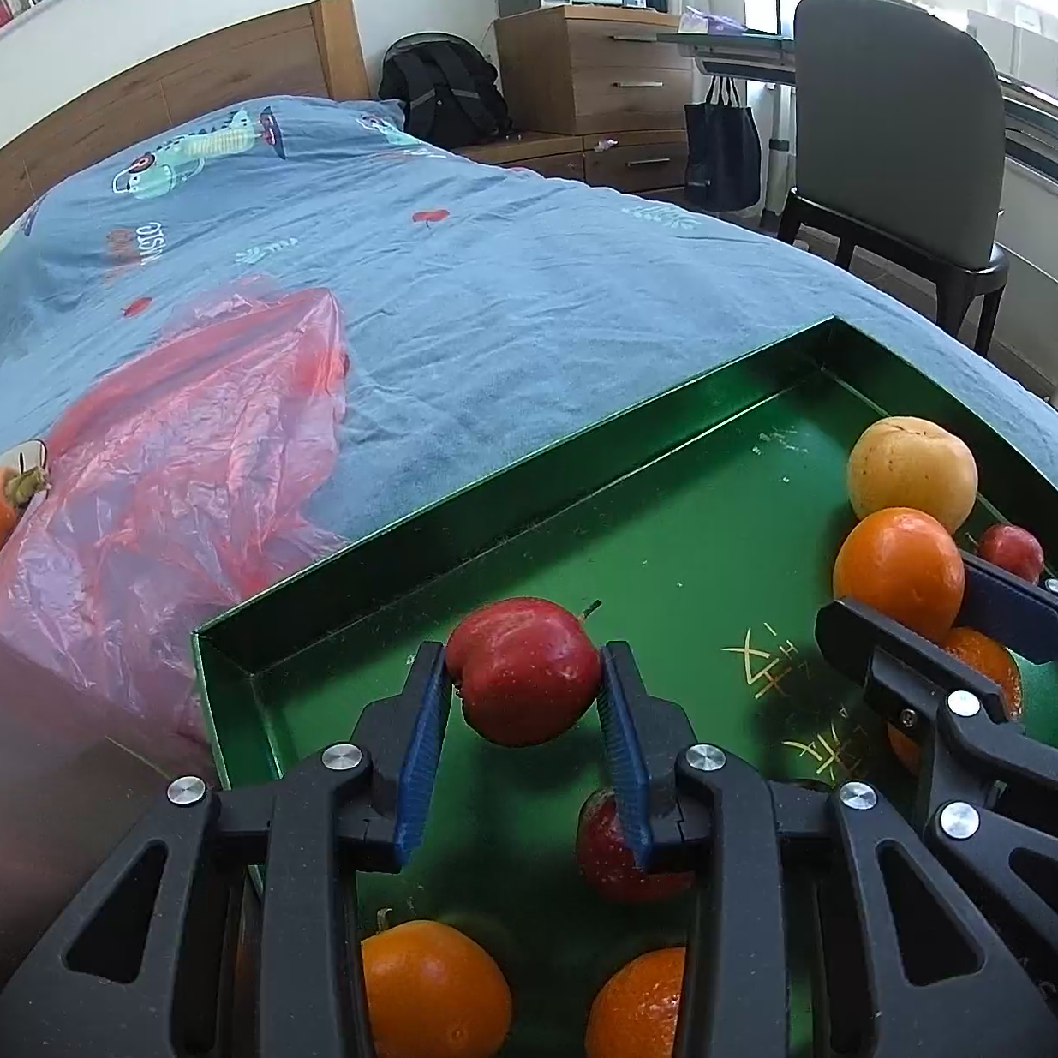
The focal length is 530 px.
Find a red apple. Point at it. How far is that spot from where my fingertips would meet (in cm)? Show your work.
Where the fingertips would meet: pixel (518, 659), depth ≈ 13.1 cm
Red apple: pixel (523, 671), depth ≈ 10.2 cm
Forward = object depth - fingertip depth = 10.2 - 13.1 = -2.9 cm
Right of the fingertips ≈ 0.1 cm
Down from the fingertips ≈ -0.5 cm
Distance = sqrt(forward^2 + right^2 + down^2) = sqrt((-2.9)^2 + 0.1^2 + (-0.5)^2) = 2.9 cm
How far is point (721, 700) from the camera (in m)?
0.140
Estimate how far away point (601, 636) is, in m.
0.160
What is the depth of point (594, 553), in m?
0.179
